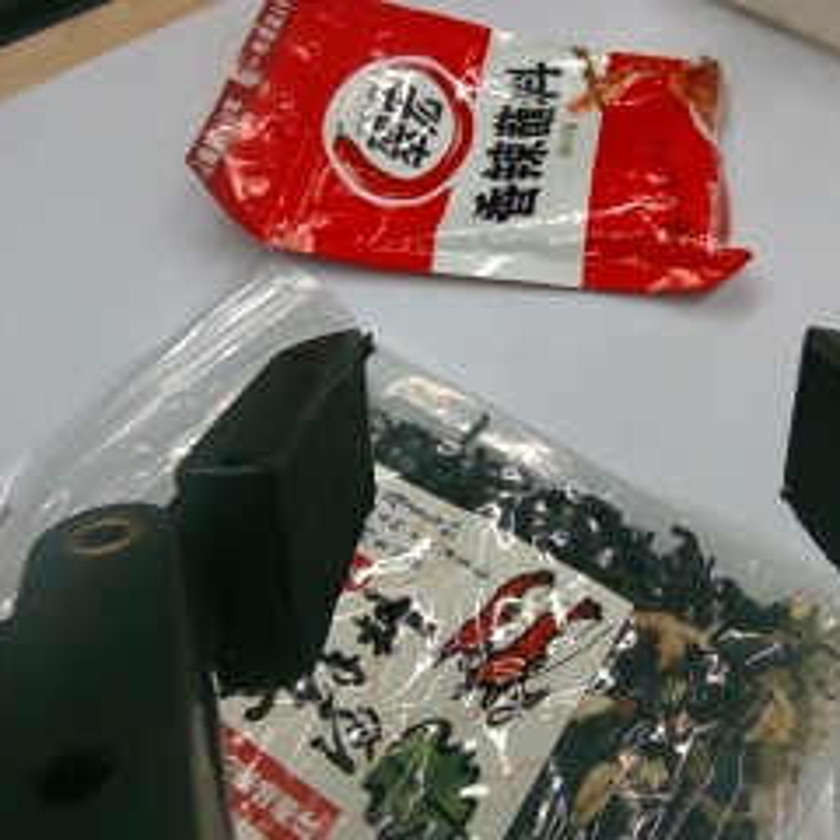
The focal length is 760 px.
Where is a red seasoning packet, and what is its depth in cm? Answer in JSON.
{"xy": [425, 145], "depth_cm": 32.9}
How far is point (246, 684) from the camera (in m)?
0.082
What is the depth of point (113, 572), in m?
0.068
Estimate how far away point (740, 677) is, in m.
0.201
